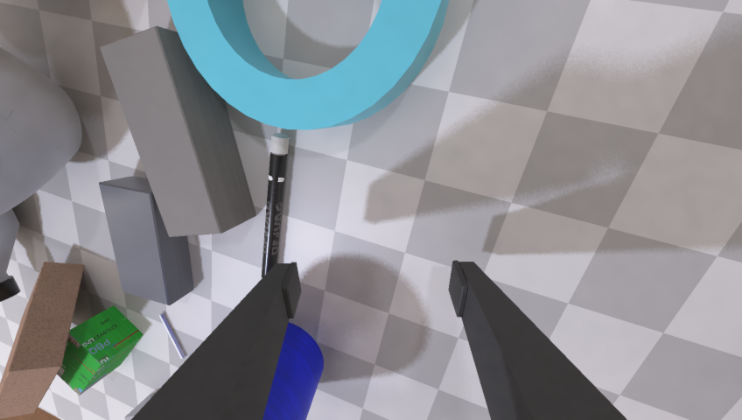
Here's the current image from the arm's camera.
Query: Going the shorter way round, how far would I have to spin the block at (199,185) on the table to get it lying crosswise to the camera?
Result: 80 degrees
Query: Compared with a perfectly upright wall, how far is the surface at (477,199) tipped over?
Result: 90 degrees
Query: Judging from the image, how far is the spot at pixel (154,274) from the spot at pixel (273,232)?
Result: 8.6 centimeters
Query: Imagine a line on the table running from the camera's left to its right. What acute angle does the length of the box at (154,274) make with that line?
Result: 85 degrees
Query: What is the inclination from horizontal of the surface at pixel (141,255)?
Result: 0 degrees
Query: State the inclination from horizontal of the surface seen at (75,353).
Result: 0 degrees
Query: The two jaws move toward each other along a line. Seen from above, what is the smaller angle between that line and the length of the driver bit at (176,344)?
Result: 74 degrees
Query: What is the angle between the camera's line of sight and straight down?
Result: 24 degrees
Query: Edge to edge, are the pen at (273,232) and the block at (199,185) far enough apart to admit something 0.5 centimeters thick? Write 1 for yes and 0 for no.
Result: 1
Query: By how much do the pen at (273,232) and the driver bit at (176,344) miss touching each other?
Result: 10.1 centimeters
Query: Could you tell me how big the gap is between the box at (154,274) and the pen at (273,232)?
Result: 5.8 centimeters
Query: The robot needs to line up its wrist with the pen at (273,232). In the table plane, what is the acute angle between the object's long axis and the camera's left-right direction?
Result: 79 degrees
